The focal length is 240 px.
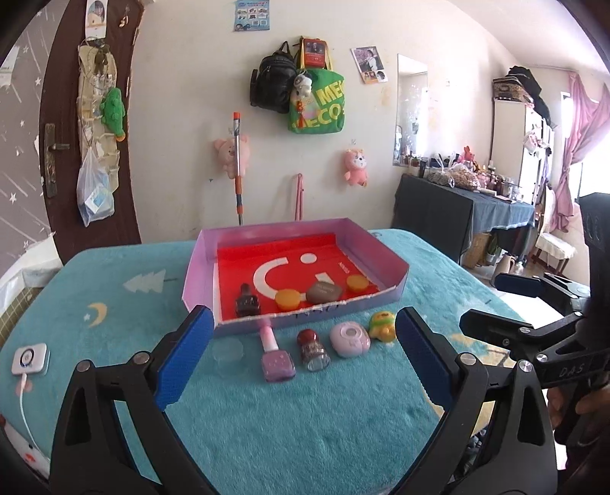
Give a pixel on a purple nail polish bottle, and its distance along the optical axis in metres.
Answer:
(275, 356), 0.234 metres

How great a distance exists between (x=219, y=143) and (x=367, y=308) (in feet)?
3.925

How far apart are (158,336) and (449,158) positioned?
78.11 inches

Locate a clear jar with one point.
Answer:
(228, 352)

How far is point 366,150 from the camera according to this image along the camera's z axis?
1.438 meters

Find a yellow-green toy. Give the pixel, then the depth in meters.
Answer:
(382,326), 0.266 meters

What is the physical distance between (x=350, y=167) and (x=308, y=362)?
1.329 m

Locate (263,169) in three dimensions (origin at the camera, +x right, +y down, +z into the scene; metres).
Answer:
(-0.232, -0.434, 1.324)

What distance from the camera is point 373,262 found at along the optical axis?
425 millimetres

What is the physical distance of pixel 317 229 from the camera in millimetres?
497

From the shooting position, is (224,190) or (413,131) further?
(413,131)

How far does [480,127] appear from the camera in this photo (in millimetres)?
1596

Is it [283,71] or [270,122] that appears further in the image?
[270,122]

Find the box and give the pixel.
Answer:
(198,266)

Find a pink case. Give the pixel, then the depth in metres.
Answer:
(350, 339), 0.255 metres

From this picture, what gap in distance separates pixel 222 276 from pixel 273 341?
19.0cm

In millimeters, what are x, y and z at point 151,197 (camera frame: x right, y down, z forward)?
(-924, -281, 1203)

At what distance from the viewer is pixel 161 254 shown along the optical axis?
1.511ft

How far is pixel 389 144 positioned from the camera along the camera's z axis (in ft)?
4.800

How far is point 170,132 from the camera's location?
108.3cm

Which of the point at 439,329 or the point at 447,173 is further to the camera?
the point at 447,173

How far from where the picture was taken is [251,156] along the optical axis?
1.274 m

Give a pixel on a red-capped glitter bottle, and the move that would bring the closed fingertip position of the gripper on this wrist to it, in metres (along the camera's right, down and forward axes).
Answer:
(313,348), offset (0.011, 0.082, 0.109)
